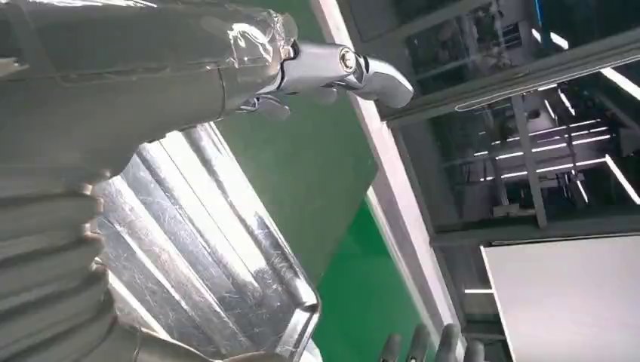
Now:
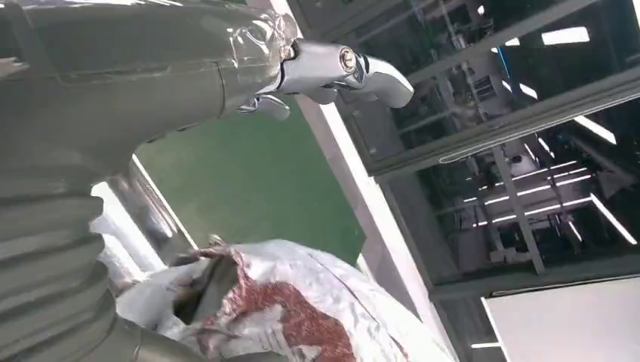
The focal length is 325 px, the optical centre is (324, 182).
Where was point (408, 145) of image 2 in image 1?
[424, 91]
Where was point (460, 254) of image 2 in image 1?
[465, 206]
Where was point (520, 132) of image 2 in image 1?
[542, 82]
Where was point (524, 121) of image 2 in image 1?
[548, 70]
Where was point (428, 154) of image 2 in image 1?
[444, 100]
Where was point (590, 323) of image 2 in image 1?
[581, 277]
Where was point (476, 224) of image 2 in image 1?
[484, 178]
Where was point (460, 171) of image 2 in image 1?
[474, 124]
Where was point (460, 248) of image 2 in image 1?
[465, 200]
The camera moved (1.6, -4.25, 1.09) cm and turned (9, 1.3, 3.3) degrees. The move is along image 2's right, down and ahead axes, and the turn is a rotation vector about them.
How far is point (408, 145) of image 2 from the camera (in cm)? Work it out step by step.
Same point in image 1: (424, 91)
Lens distortion: small
With the camera's turn undone = (424, 91) rotated by (-9, -1.3, -3.3) degrees = (409, 139)
Shift in y = 139 - 145 = -6 px, too small to triangulate
Depth by eye ≈ 263.2 cm
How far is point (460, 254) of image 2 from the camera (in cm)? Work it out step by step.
Same point in image 1: (465, 206)
Lens distortion: small
With the camera's turn undone = (465, 206) rotated by (-9, -1.3, -3.3) degrees = (462, 250)
Shift in y = 250 - 254 = -4 px, too small to triangulate
Depth by eye ≈ 283.0 cm
